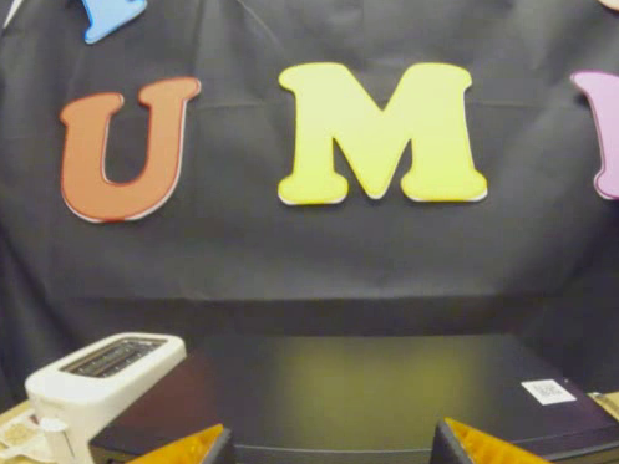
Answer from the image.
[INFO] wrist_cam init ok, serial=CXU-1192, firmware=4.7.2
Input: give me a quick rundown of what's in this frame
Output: Colourful cut-out letters, including an orange U and a yellow M, hang on a black backdrop above a dark flat-topped object with a white tag, with a white item with a dark top panel at left and two orange-and-black gripper fingers at the bottom edge.
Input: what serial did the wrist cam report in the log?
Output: CXU-1192
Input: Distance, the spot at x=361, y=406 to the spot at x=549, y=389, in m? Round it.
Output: 0.14 metres
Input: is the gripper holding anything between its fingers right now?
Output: No, there's nothing between the gripper fingers.
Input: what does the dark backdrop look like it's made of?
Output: It looks like black fabric, with visible creases.
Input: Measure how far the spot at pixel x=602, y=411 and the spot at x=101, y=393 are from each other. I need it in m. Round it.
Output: 0.41 metres
